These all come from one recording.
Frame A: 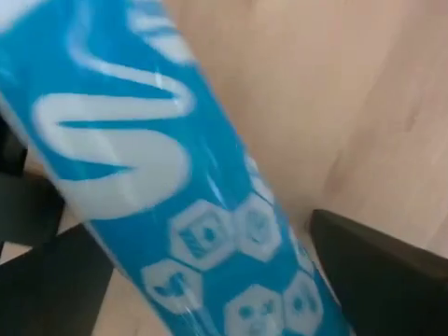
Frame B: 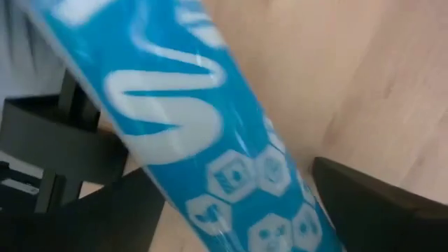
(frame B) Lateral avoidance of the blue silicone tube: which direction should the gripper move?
right

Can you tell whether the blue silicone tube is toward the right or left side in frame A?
left

